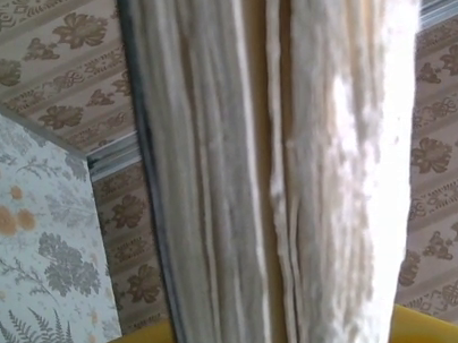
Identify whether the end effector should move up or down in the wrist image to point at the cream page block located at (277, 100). Nudge it up.
